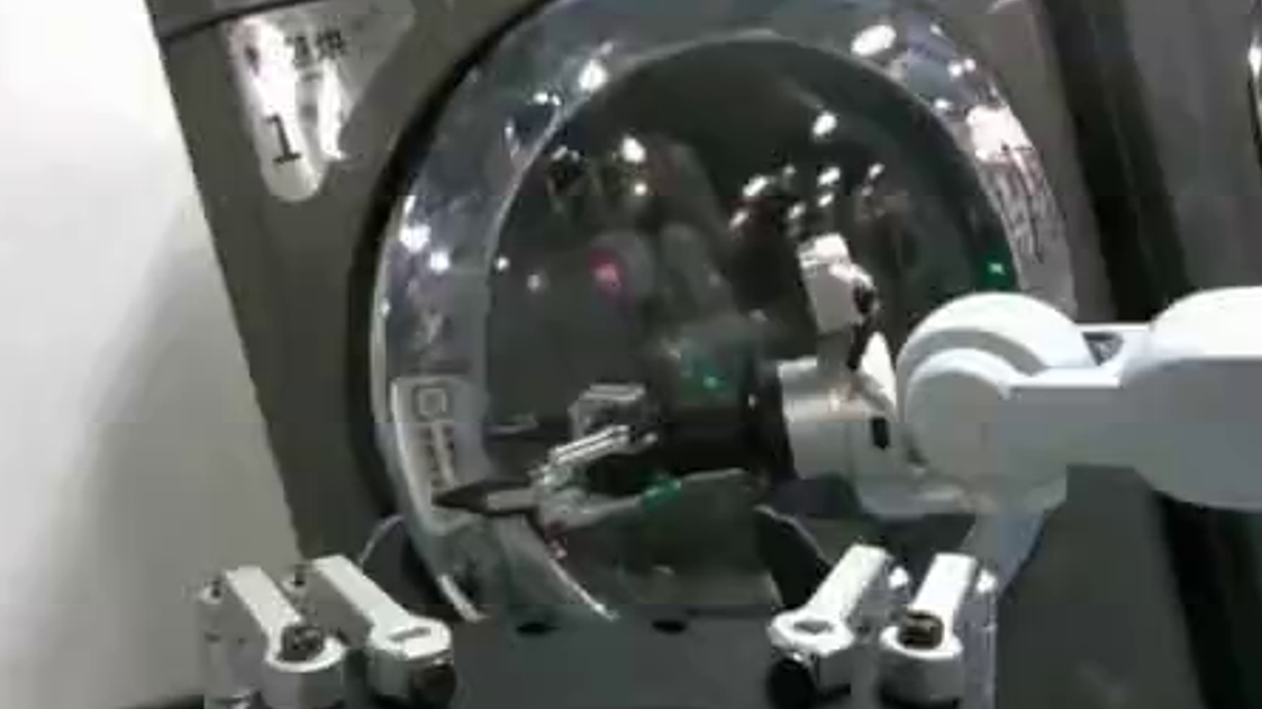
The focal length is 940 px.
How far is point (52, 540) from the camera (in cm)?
149.7
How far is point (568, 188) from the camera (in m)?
0.69
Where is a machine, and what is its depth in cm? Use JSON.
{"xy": [605, 43], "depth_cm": 67.5}
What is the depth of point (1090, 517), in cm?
68.6
